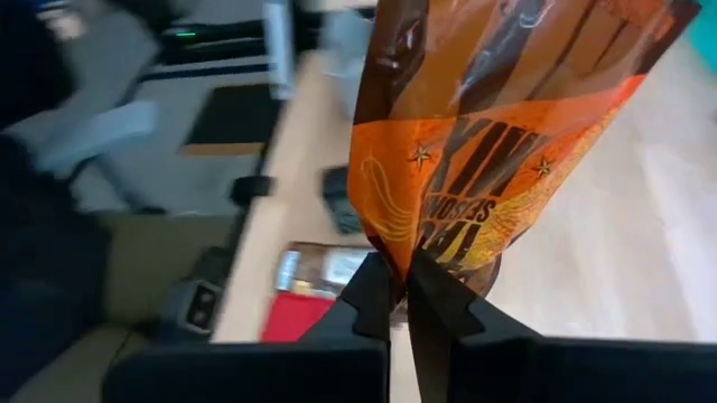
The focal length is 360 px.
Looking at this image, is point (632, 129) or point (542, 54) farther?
point (632, 129)

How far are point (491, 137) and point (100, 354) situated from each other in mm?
686

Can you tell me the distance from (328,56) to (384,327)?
18.20 inches

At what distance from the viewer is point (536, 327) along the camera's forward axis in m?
0.304

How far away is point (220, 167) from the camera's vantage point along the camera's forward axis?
1607 millimetres

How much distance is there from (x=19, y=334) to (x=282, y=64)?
0.531 m

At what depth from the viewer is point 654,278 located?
30.5 centimetres

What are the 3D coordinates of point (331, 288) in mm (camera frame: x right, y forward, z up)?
(-29, 348, -82)

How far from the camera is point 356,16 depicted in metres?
0.486

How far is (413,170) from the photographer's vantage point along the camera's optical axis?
8.4 cm

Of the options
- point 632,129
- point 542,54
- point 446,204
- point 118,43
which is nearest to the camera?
point 542,54

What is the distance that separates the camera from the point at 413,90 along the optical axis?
7.7 centimetres

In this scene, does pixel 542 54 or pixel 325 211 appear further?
pixel 325 211

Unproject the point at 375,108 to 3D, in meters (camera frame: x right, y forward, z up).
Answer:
(0.003, 0.081, 0.021)

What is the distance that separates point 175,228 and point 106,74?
220.2 cm

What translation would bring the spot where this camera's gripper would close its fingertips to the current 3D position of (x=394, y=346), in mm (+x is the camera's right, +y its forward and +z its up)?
(19, 212, -109)

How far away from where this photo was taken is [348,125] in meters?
0.474

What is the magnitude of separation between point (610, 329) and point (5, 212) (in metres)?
0.740

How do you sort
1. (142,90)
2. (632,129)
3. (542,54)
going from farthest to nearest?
(142,90)
(632,129)
(542,54)

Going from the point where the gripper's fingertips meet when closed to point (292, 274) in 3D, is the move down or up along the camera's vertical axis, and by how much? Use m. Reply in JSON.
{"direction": "down", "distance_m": 0.052}

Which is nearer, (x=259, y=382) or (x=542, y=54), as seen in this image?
(x=259, y=382)

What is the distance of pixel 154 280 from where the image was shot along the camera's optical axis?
0.628 meters

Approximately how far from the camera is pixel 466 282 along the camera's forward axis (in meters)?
0.129

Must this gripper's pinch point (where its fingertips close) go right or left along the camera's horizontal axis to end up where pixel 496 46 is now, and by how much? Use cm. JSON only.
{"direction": "right", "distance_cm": 1.9}

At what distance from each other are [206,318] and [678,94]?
21.77 inches

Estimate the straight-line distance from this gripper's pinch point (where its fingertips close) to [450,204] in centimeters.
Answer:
2.5

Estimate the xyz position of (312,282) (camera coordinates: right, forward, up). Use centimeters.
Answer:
(-4.8, 35.1, -7.7)
